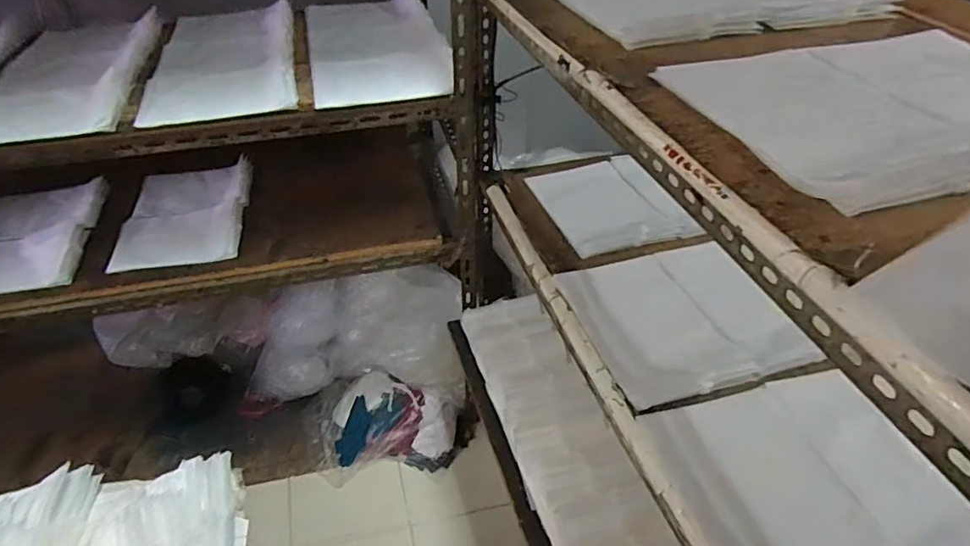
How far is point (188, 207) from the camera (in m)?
1.238
